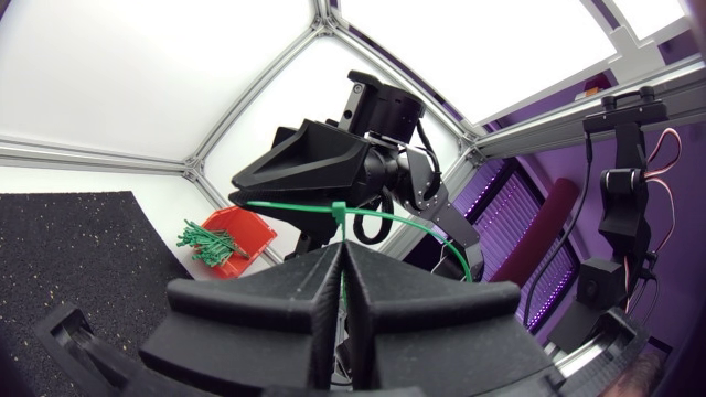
Report the depth value at the point at [448, 62].
=> 22.8 inches
Which is nearer in depth, the point at [532, 212] or the point at [243, 18]?
=> the point at [243, 18]
Does the point at [205, 246] appear closer to the camera than the point at [542, 174] in this picture?
=> yes
The point at [355, 248] vs the point at [459, 99]: is the first one farther from the camera?
=> no
